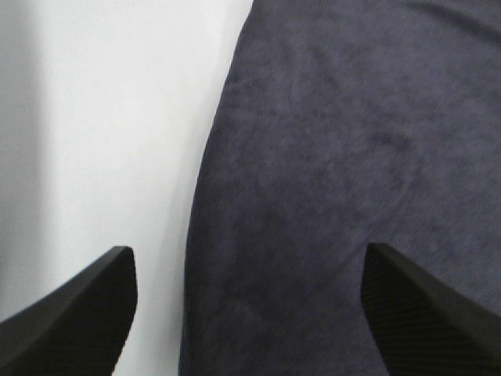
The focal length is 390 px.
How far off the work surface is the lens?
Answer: roughly 24.8 centimeters
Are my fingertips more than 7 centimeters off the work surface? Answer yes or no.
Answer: yes
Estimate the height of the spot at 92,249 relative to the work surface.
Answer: roughly 0.0 centimeters
